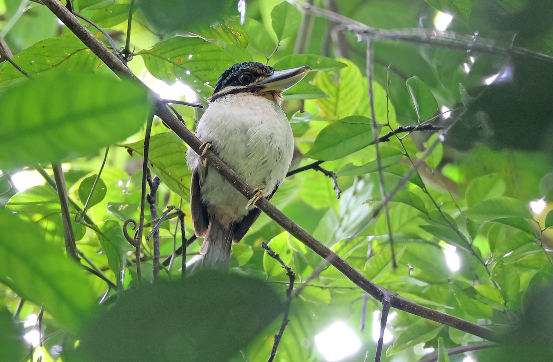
Work out which of the surface at x=28, y=31 and the thin twig at x=377, y=152 is closer to the camera.
(A) the surface at x=28, y=31
(B) the thin twig at x=377, y=152
-> B
Checking: how far is the surface at x=190, y=281 from my camera right now?
(A) 30.6 inches
(B) 14.5 inches
-> B
distance from camera to the green leaf at x=188, y=63?
(A) 24.2 inches
(B) 35.3 inches
-> A
Please tell me the depth of the bird as seen from the camera.
(A) 28.5 inches
(B) 15.9 inches
-> A
Looking at this photo, what's the depth of the surface at x=540, y=45?
(A) 15.5 inches
(B) 30.6 inches
(C) 60.5 inches
(D) 119.4 inches
-> A
Measure how far the thin twig at x=377, y=152 and the green leaf at x=188, y=63 are from each other.
(A) 25.3 inches
(B) 13.4 inches
(C) 7.1 inches
-> C
